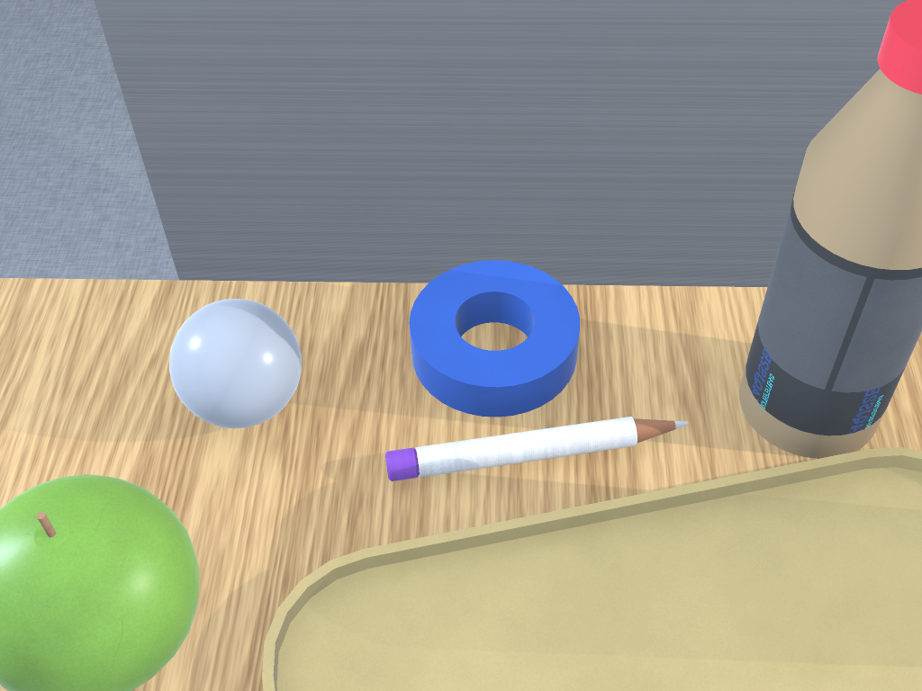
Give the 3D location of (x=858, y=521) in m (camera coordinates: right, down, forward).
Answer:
(0.143, 0.063, 0.394)

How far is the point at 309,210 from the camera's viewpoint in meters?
0.862

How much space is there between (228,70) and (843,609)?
565mm

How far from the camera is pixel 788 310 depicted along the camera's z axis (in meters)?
0.375

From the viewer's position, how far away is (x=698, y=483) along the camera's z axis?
0.397m

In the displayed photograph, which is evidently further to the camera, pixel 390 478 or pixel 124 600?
pixel 390 478

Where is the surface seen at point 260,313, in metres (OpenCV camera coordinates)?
(-0.075, -0.012, 0.408)

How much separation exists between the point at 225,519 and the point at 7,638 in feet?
0.330

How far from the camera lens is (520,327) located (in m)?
0.460

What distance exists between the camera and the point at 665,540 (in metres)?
0.391

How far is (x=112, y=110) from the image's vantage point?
77.06 inches

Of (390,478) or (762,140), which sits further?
(762,140)

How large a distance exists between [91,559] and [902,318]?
0.265 metres

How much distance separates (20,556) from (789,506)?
26.1cm

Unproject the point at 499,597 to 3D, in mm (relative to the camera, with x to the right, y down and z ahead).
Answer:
(13, 87, 377)

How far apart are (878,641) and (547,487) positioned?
0.408 feet

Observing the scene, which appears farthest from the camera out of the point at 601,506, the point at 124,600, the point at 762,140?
the point at 762,140

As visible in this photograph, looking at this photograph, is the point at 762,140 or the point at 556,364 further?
the point at 762,140

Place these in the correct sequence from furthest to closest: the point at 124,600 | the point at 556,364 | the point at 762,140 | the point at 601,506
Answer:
the point at 762,140 > the point at 556,364 > the point at 601,506 > the point at 124,600

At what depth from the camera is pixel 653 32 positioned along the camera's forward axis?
73.0 cm

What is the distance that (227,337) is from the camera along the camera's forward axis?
397mm

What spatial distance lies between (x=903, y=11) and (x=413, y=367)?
22.6cm

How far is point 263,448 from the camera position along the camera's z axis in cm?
42.4
